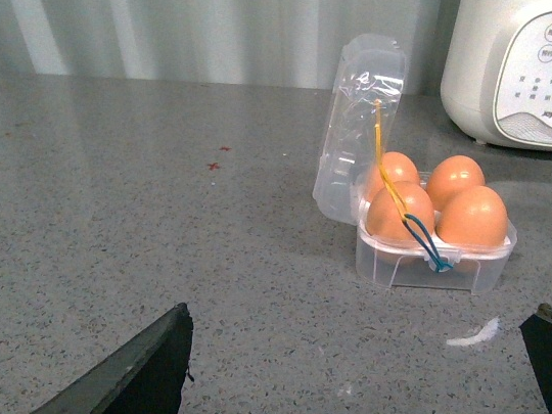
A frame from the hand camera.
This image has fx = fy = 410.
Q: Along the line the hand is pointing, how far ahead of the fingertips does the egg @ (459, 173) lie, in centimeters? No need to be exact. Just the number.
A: 19
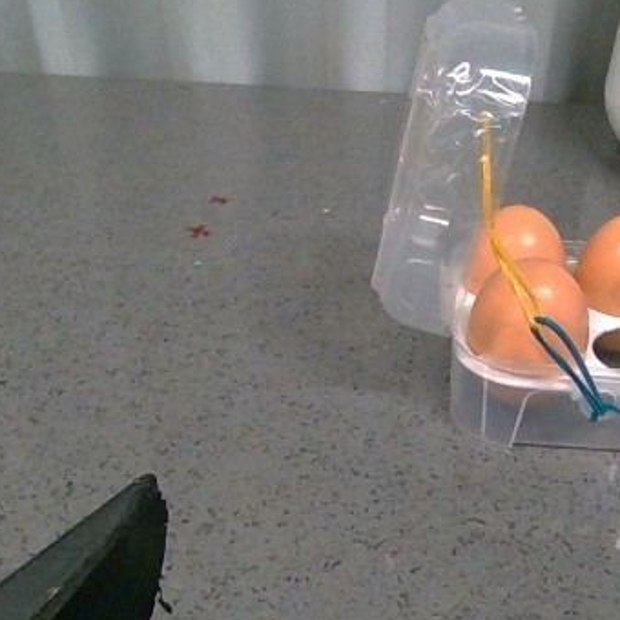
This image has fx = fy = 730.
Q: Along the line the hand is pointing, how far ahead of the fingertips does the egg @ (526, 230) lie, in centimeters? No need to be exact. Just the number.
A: 19
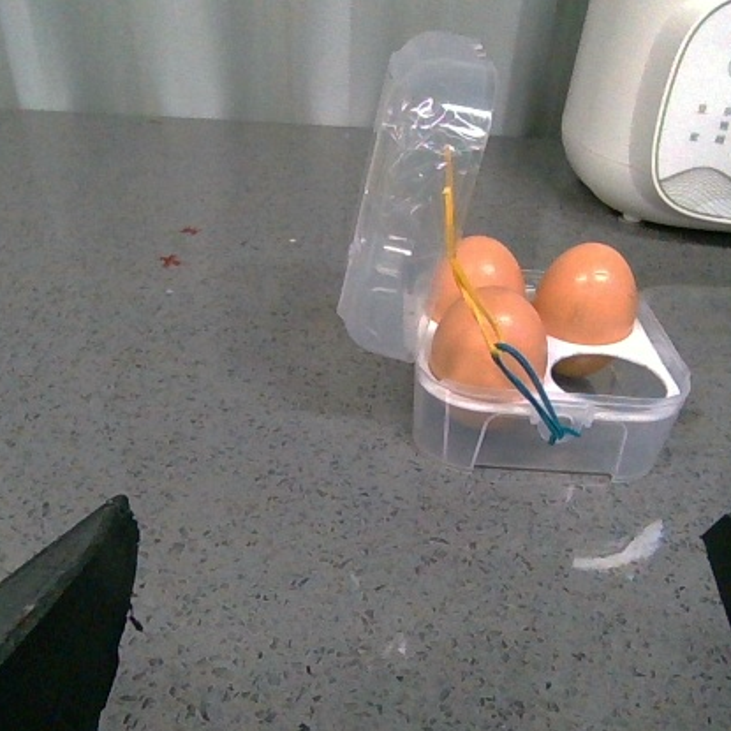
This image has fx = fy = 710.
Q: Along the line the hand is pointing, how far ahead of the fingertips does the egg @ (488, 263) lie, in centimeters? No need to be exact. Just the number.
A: 19
